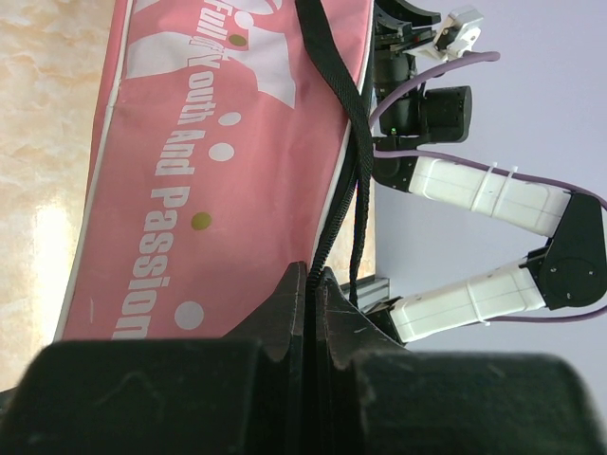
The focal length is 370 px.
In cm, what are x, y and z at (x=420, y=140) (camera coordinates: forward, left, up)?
(48.7, -14.8, 11.5)

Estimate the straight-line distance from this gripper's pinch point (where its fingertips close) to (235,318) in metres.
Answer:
0.035

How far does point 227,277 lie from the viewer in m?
0.155

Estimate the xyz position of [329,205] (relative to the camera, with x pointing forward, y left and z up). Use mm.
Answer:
(154, -9, 9)

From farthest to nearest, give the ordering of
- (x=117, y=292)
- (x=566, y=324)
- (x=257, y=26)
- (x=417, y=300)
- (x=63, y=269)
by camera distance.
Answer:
(x=566, y=324)
(x=417, y=300)
(x=63, y=269)
(x=257, y=26)
(x=117, y=292)

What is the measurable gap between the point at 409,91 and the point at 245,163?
373 mm

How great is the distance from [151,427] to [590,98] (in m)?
0.876

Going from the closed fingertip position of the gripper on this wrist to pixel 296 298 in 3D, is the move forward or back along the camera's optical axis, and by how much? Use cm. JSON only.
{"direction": "back", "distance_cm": 4.3}

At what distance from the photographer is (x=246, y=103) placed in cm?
19.1

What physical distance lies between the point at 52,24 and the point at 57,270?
0.200 meters

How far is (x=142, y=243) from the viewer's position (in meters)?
0.156

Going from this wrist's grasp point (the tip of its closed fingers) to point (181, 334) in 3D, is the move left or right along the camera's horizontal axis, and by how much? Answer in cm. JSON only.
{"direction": "left", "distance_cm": 5.1}

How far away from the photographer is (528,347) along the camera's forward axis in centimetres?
76.6

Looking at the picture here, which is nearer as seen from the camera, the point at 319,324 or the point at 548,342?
the point at 319,324

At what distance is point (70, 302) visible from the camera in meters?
0.145

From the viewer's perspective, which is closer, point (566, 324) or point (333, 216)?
point (333, 216)

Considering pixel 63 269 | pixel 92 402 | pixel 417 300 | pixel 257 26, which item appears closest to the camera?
pixel 92 402

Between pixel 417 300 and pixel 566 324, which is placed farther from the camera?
pixel 566 324

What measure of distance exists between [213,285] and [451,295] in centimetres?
41.5

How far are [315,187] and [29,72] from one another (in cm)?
26.9

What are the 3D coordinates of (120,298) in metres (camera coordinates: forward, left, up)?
(0.146, 0.075, -0.028)

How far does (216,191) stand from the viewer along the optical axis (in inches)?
6.55

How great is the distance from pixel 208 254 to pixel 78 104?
248 millimetres

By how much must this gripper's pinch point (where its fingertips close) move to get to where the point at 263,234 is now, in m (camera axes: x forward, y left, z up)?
(0.016, 0.021, 0.016)

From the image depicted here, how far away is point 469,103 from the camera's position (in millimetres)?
465

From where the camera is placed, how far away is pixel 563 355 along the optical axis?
73.3 centimetres

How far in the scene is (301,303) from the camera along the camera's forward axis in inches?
3.99
